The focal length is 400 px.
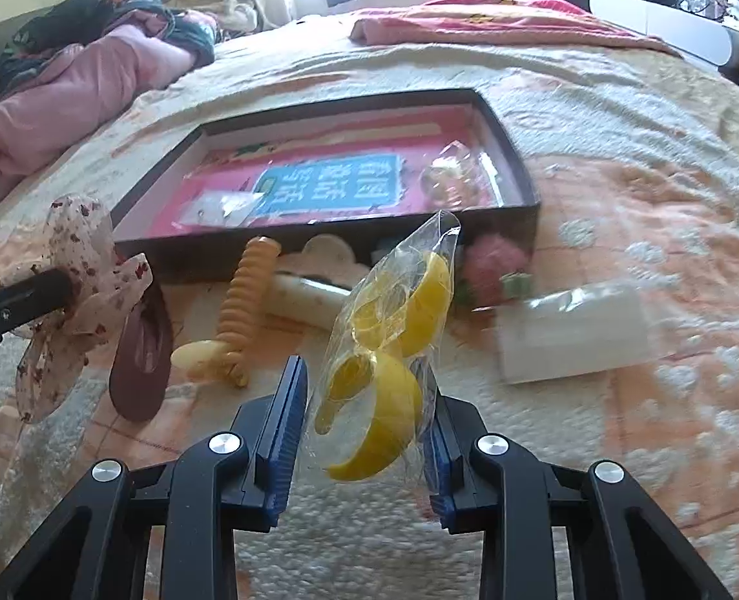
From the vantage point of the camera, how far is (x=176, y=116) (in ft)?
1.798

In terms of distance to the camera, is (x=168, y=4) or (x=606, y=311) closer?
(x=606, y=311)

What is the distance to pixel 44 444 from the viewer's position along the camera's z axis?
0.150m

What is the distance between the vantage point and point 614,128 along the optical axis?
31.4cm

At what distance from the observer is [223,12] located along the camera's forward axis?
1689 millimetres

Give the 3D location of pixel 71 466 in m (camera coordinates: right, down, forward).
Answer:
(-0.146, 0.086, 0.143)

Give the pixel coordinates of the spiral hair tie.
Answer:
(245,300)

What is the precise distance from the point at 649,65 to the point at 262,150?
710mm

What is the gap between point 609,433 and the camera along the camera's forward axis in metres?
0.130

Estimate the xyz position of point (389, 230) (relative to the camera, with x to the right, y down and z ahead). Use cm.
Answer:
(1.0, -3.5, 19.9)

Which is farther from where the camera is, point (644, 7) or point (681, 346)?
point (644, 7)

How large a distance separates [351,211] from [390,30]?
608 millimetres

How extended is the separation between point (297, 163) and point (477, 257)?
221 millimetres

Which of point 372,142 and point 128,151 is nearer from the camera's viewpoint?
point 372,142

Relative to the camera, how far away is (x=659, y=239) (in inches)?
8.04

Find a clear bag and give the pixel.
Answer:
(400, 326)

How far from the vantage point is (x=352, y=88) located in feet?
1.665

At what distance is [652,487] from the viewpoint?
111 mm

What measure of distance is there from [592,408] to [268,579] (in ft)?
0.455
